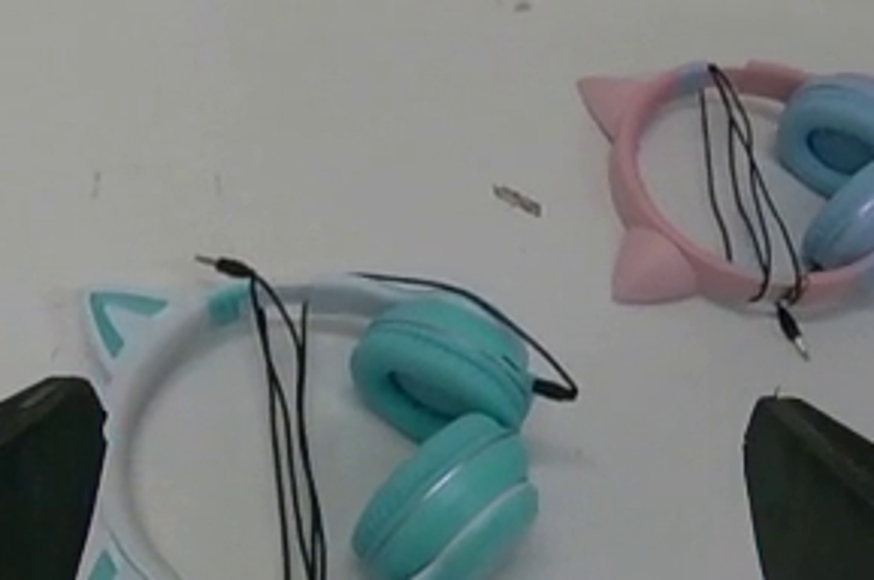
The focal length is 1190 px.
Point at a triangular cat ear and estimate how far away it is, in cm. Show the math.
Position in the image: (651, 267)
Opposite edges: (615, 265), (691, 265)
Span in the image = 691 - 615 = 76 px
True span ~ 4.3 cm
Distance = focal length * true span / span in the image = 1190 * 4.3 / 76 = 67.3 cm
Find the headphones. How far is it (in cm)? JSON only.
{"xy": [845, 143], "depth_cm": 74.7}
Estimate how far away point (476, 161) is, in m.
0.71
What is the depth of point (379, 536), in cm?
50.9
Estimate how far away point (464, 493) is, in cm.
50.6
